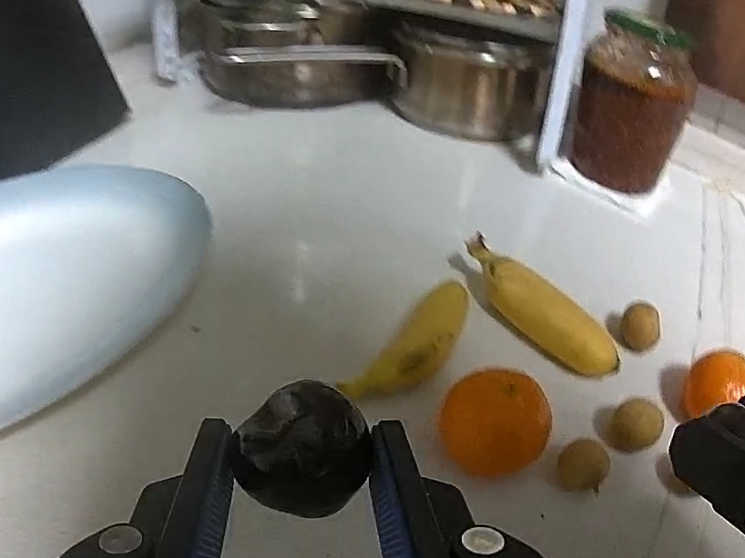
1. If a portrait-mode effect kept the foreground crisp and blurred the background, which of the jar at pixel (637,85) or the dark fruit at pixel (304,450) would end up sharper?
the dark fruit
2. To bring the black knife block at pixel (21,80) into the middle of the view after focusing on the dark fruit at pixel (304,450), should I tell the operator to pan left or right?
left
3. On a slide of this picture viewed from its printed side, which way from the dark fruit at pixel (304,450) is the black knife block at pixel (21,80), left or right?
left
4. If they were matching objects, which would take up fewer pixels in this wrist-camera shot, the black knife block at pixel (21,80) or the dark fruit at pixel (304,450)?
the black knife block
